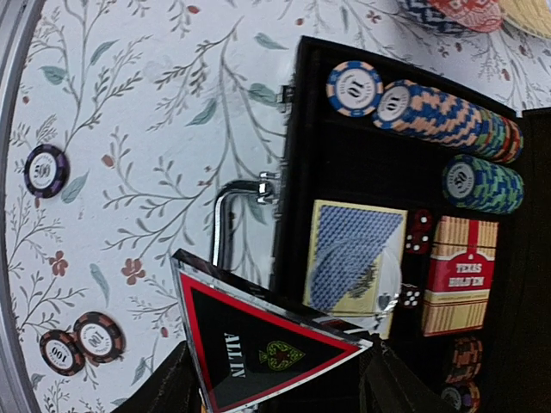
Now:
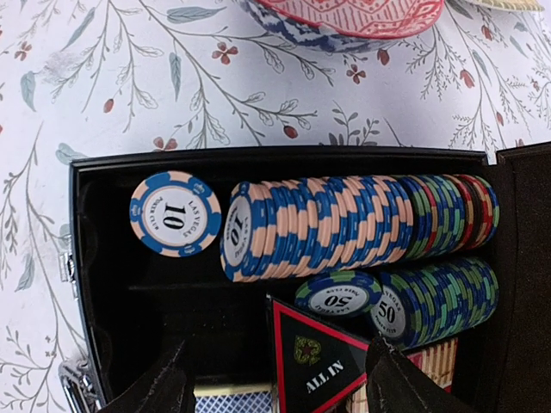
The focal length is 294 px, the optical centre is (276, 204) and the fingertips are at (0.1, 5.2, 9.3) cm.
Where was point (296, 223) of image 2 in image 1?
[431, 100]
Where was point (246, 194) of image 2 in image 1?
[402, 84]
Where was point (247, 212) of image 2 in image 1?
[405, 91]
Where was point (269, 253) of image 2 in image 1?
[419, 110]
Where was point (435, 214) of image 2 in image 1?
[490, 123]
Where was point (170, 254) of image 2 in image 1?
[344, 112]
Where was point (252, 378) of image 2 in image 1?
[388, 203]
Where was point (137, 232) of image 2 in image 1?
[329, 92]
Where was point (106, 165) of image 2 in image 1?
[327, 45]
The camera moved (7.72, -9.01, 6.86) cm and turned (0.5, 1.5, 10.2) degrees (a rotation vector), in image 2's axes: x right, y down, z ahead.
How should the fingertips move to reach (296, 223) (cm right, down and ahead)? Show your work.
Same point in image 1: (431, 100)
Lens distortion: too large to triangulate
Depth by eye ≈ 10.1 cm
Right of the camera = (x - centre x) · depth / focal length = (296 - 276) · 10.1 / 294 = 0.7 cm
Down from the camera = (y - centre y) · depth / focal length = (223 - 204) · 10.1 / 294 = 0.7 cm
Offset = (right, down, depth) - fingertips = (0.7, 0.7, 10.1) - (0.1, 5.2, 9.3) = (0.6, -4.5, 0.8) cm
If I closed now, would that point be between the fingertips? no
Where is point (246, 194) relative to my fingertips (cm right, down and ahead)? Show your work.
Same point in image 1: (402, 84)
Lens distortion: too large to triangulate
Depth by eye ≈ 11.0 cm
Right of the camera = (x - centre x) · depth / focal length = (246 - 276) · 11.0 / 294 = -1.1 cm
Down from the camera = (y - centre y) · depth / focal length = (194 - 204) · 11.0 / 294 = -0.4 cm
Offset = (right, down, depth) - fingertips = (-1.1, -0.4, 11.0) - (0.1, 5.2, 9.3) = (-1.2, -5.6, 1.7) cm
If I closed now, would that point be between the fingertips? no
